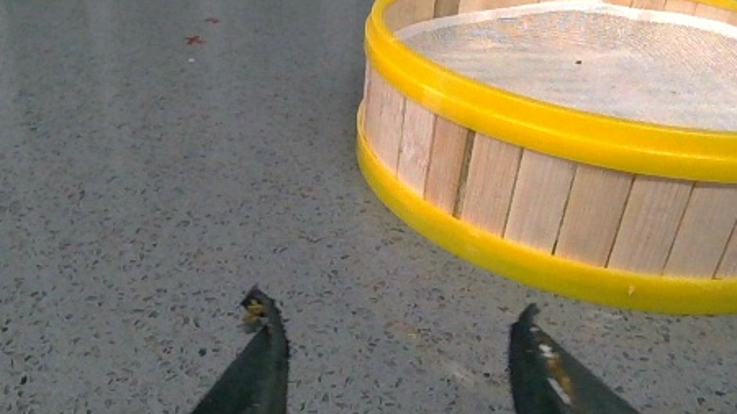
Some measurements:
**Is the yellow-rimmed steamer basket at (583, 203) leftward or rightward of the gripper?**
Right.

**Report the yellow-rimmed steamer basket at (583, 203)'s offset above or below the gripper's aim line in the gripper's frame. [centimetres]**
Down by 3.7cm.

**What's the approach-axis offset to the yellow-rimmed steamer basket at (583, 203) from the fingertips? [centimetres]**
About 10.7cm.

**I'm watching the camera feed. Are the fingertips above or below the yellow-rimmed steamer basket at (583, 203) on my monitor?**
Below.

